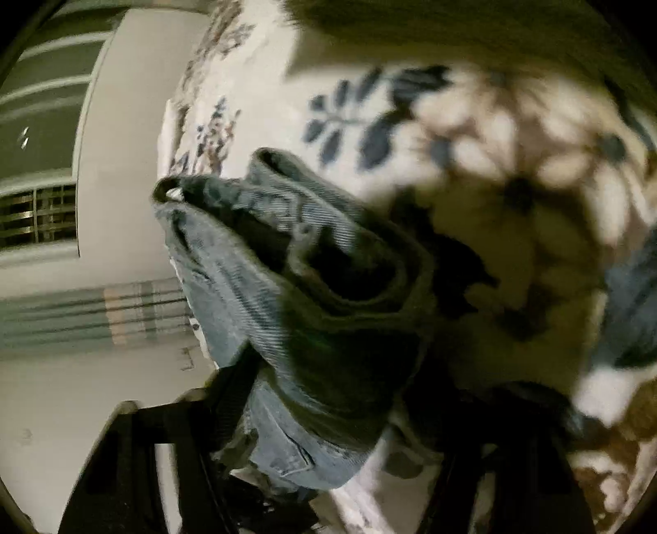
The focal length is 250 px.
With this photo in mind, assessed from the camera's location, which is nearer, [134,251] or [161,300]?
[134,251]

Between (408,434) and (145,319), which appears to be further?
(145,319)

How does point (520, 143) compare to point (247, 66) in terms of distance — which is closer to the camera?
point (520, 143)

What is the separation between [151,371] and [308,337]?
1640 mm

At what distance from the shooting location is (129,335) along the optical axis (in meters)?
1.23

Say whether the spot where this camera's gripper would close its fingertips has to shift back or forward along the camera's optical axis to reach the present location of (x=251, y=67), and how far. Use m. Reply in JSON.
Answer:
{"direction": "forward", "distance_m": 0.086}

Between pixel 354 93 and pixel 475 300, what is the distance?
12.8cm

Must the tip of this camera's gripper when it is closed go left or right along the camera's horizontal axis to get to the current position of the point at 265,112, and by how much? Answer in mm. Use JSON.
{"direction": "left", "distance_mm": 59}

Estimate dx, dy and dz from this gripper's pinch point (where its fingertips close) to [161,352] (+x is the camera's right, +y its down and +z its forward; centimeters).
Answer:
(-107.7, 44.5, 121.5)

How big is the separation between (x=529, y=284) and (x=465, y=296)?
0.03 meters

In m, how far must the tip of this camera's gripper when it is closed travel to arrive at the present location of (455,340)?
0.06

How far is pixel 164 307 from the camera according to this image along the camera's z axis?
1.32 meters

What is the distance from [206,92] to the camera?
365 mm

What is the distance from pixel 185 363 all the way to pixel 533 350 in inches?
66.81

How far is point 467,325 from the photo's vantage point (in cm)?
9.1

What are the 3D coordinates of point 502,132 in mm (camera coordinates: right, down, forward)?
(67, -55, 67)

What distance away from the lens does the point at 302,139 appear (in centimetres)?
15.7

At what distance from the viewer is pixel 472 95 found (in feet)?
0.23

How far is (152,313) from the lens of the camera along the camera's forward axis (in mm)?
1285

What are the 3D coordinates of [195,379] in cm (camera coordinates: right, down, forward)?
(-80.1, 61.5, 129.8)

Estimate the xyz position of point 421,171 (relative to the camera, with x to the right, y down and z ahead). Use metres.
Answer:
(0.041, -0.046, 0.098)

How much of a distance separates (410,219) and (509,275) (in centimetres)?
5.0

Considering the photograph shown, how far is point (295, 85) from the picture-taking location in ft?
0.52

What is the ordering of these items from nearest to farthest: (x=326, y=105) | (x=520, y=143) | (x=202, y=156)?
(x=520, y=143) → (x=326, y=105) → (x=202, y=156)

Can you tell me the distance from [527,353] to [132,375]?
1.72m

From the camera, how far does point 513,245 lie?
0.07 metres

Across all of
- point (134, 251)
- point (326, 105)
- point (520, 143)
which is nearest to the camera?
point (520, 143)
